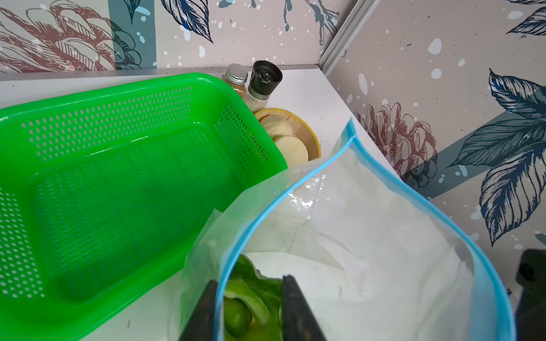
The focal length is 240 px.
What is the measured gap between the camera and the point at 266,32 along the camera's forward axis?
654mm

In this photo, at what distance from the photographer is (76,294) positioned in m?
0.286

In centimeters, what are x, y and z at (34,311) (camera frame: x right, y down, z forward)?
(-23.8, 13.2, 22.6)

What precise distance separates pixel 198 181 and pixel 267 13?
1.511 ft

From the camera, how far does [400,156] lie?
0.760 metres

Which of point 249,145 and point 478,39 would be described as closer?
point 249,145

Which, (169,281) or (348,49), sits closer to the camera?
(169,281)

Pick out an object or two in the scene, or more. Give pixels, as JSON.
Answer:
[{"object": "green mesh basket", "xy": [114, 179]}]

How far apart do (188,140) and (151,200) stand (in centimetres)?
13.2

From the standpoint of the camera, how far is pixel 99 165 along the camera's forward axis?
0.362 metres

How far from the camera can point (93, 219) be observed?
1.076ft

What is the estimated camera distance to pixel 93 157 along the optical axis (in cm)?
36.4

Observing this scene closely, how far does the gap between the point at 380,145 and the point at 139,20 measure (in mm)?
736

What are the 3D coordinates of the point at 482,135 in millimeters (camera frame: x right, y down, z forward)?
(475, -80, 602)

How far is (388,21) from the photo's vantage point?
0.685 m

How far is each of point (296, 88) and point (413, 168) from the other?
39.9 cm

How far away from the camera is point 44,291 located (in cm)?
26.2
